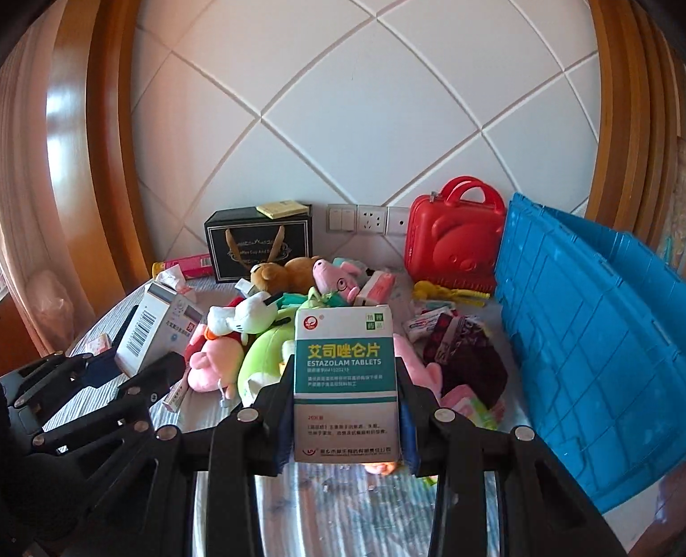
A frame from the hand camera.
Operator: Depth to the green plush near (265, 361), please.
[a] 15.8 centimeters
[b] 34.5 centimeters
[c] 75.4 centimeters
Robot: b
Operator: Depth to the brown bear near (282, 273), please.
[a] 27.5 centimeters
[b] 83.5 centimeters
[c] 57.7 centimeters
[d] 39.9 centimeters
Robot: c
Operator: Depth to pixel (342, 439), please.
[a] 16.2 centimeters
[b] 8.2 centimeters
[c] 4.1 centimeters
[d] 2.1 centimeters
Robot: b
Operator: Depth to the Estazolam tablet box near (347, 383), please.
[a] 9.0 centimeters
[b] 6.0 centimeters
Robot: a
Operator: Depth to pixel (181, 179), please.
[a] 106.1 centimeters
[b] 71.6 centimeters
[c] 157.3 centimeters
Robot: b
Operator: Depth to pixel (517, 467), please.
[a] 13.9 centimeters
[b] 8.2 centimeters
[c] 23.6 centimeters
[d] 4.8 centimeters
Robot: d
